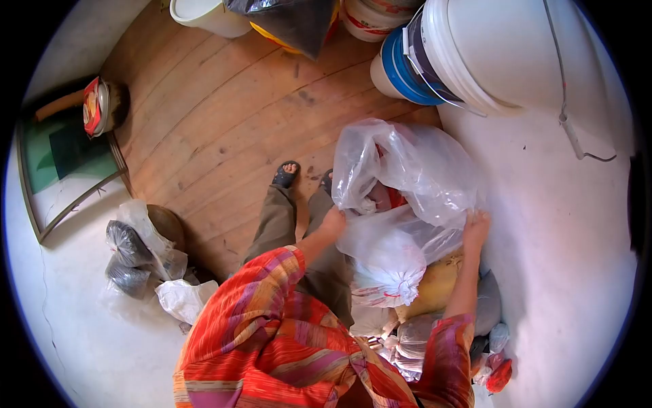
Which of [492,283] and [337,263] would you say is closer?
[337,263]

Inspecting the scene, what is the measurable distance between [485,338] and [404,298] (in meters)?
0.906

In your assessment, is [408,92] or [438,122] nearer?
[408,92]

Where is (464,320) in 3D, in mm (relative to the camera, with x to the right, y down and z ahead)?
(290, 241, 314)

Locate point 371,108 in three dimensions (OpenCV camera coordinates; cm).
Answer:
(23.5, -49.0, 97.0)

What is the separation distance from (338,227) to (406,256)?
1.072 ft

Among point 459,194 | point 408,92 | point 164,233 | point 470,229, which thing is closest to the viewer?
point 470,229

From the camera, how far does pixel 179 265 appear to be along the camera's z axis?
1.013 m

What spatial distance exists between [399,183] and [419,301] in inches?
26.90

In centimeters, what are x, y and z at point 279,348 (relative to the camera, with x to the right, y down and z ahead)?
(-4.8, 15.1, 17.8)

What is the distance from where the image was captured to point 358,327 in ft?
3.210

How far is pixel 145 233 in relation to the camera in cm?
83.6

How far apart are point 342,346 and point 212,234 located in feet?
4.396

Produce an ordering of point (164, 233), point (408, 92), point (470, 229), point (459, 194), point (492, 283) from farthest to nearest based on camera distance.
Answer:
point (164, 233) > point (492, 283) > point (408, 92) > point (459, 194) > point (470, 229)

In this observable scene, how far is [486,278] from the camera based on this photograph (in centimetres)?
89.3

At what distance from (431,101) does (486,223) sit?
39.6cm

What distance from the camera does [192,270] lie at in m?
1.269

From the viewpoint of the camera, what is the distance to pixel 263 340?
0.180 meters

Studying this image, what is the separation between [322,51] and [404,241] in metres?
0.932

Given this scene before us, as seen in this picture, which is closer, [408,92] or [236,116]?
[408,92]

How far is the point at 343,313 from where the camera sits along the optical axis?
533 millimetres

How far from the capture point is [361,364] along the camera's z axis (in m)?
0.196

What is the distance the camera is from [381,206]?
89.3 centimetres
